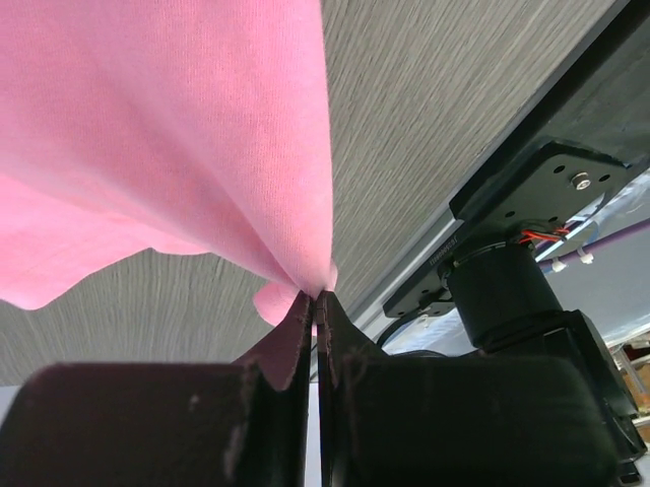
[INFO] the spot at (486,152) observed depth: 9 in
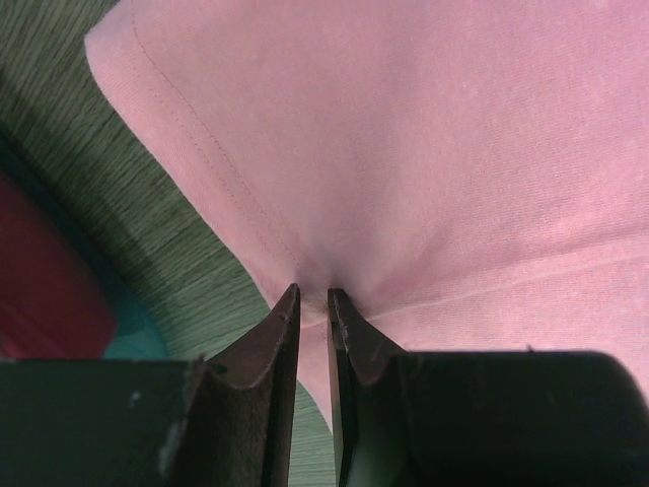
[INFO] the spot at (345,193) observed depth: 5 in
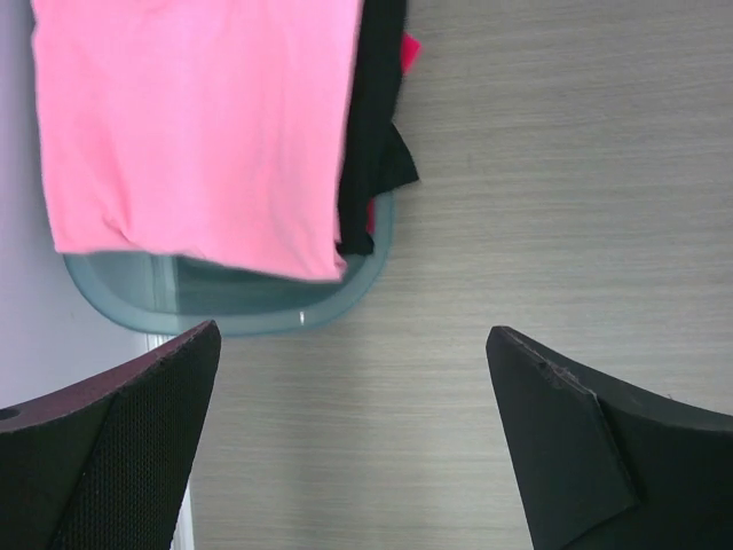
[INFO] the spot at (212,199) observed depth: 13 in
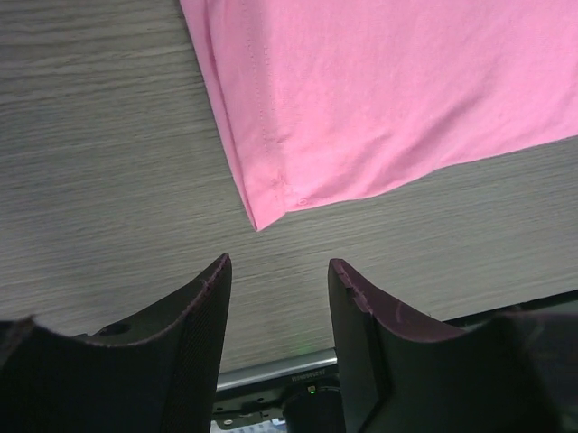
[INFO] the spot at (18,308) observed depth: 9 in
